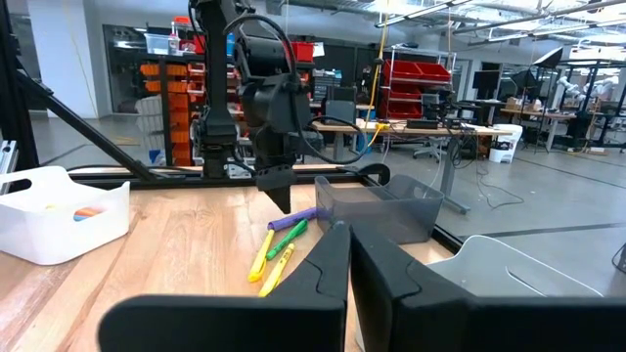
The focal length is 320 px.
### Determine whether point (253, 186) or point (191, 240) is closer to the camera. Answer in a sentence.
Point (191, 240) is closer.

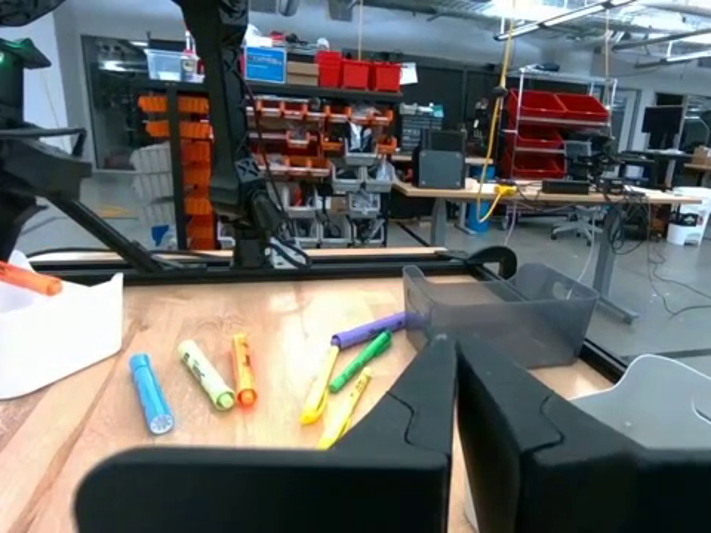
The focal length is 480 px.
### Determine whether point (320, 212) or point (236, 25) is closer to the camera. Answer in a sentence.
Point (236, 25) is closer.

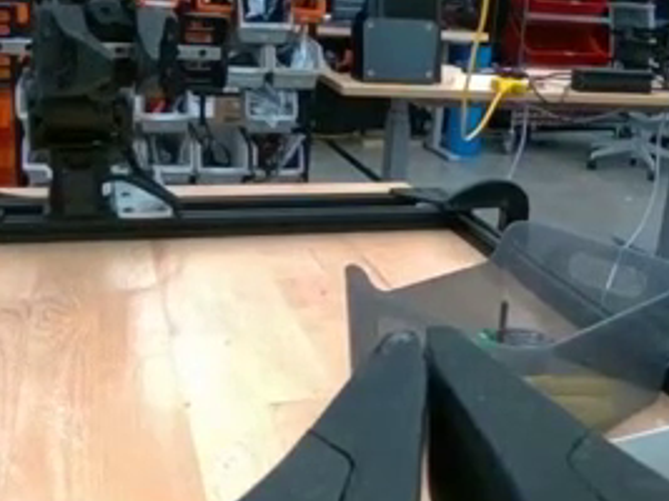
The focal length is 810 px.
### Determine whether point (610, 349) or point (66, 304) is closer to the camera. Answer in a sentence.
Point (610, 349) is closer.

